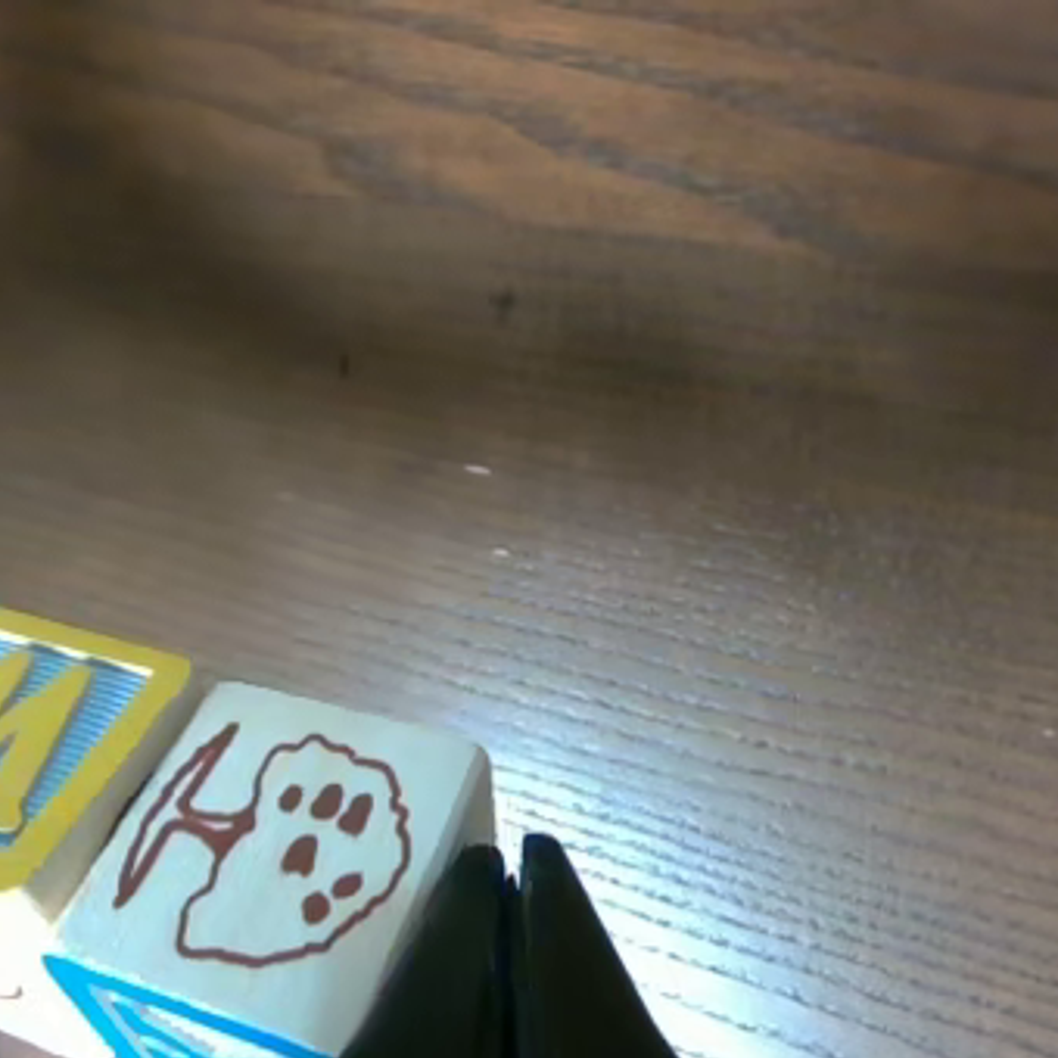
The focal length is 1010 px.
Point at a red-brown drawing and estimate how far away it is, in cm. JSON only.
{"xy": [312, 851], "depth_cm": 9.1}
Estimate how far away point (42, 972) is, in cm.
9.4
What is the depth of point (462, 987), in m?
0.067
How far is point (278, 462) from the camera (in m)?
0.222
